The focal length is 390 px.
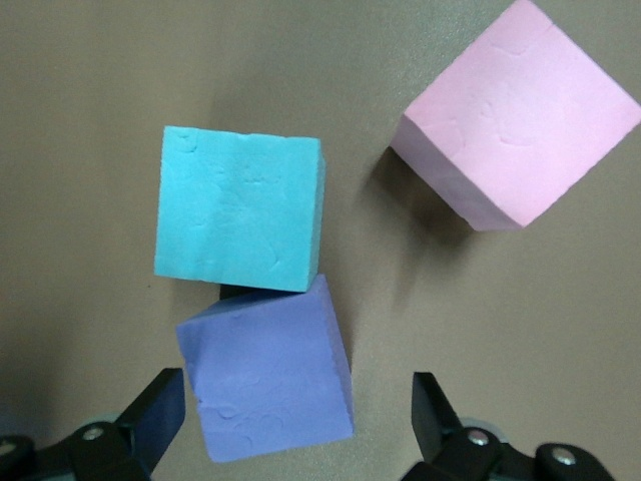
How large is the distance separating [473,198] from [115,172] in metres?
0.184

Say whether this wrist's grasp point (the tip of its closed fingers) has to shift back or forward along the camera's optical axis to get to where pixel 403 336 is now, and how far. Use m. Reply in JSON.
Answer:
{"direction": "forward", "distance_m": 0.043}

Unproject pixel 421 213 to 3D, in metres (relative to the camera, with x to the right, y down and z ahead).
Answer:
(0.051, -0.016, 0.204)

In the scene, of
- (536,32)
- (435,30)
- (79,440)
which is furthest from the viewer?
(435,30)

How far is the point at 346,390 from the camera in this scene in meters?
0.164

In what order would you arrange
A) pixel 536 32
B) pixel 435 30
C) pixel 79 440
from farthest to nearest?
pixel 435 30
pixel 536 32
pixel 79 440

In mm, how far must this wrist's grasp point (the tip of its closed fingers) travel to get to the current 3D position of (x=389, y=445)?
81

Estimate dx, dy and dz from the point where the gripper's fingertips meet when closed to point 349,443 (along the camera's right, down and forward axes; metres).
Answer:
(0.024, 0.047, 0.048)

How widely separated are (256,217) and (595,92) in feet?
0.435

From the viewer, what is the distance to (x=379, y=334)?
20.8 cm

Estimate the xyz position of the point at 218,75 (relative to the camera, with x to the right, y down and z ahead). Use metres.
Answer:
(-0.056, -0.090, 0.206)

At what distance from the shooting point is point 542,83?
0.462ft

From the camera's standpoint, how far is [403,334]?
207 mm

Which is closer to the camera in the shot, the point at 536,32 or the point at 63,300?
the point at 536,32

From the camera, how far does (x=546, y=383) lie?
0.671ft

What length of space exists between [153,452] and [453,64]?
169 millimetres

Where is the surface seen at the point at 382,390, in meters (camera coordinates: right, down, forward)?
(0.032, 0.079, 0.209)

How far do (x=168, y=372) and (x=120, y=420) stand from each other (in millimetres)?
29

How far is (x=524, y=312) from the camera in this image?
20.3 cm

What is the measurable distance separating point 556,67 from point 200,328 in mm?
166

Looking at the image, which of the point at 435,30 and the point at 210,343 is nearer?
the point at 210,343

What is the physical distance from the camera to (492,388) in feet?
0.676

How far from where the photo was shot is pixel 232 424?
0.506 feet

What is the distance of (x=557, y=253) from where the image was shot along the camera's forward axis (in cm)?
20.1

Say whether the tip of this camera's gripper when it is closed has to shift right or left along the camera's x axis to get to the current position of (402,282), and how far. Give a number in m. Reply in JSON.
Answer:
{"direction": "right", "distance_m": 0.052}

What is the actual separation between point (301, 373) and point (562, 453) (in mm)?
88

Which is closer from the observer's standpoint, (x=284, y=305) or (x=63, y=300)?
(x=284, y=305)
